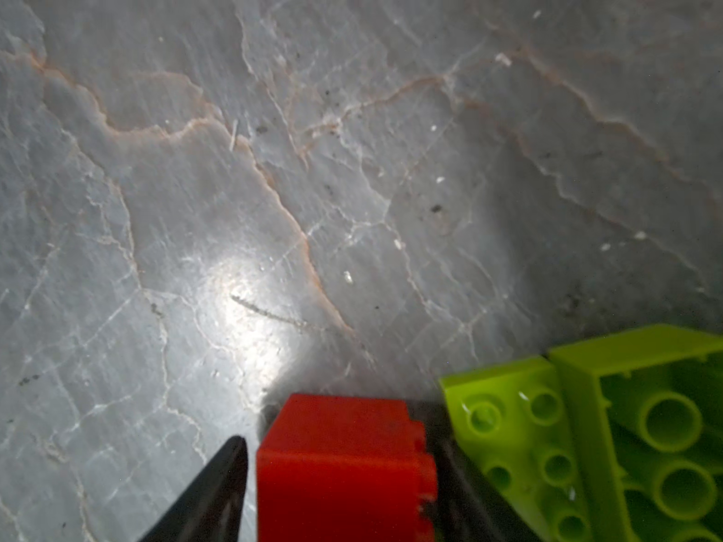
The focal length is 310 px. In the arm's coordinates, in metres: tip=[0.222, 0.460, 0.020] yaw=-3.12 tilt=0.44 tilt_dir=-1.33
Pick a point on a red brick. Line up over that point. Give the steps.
Red brick: pixel (339, 472)
Where the gripper would land: (340, 450)
Gap right in the picture ≈ 0.002 m
Gap up in the picture ≈ 0.009 m, after correcting for the viewing angle (in raw pixels, the point is below the landing spot)
Picture right, in the arm's axes = (cos(yaw), sin(yaw)) = (cos(-3.12), sin(-3.12)) = (-1.000, -0.022)
Picture up, in the arm's axes = (-sin(yaw), cos(yaw)) = (0.022, -1.000)
Move = gap right × picture right + gap up × picture up = 0.002 × (-1.000, -0.022) + 0.009 × (0.022, -1.000) = (-0.002, -0.009) m
Goal = tip + move = (0.222, 0.460) + (-0.002, -0.009) = (0.220, 0.451) m
Distance to move = √((-0.002)² + (-0.009)²) = 0.009 m
Lined up before the move (within 0.02 m)? 0.009 < 0.02, so yes
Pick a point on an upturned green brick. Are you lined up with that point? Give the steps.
Upturned green brick: pixel (669, 443)
Where the gripper would land: (340, 450)
Gap right in the picture ≈ 0.080 m
Gap up in the picture ≈ 0.013 m
Picture right, in the arm's axes = (cos(yaw), sin(yaw)) = (cos(-3.12), sin(-3.12)) = (-1.000, -0.022)
Picture up, in the arm's axes = (-sin(yaw), cos(yaw)) = (0.022, -1.000)
Move = gap right × picture right + gap up × picture up = 0.080 × (-1.000, -0.022) + 0.013 × (0.022, -1.000) = (-0.080, -0.015) m
Goal = tip + move = (0.222, 0.460) + (-0.080, -0.015) = (0.142, 0.445) m
Distance to move = √((-0.080)² + (-0.015)²) = 0.081 m
Lined up (within 0.02 m)? 0.081 ≥ 0.02, so no
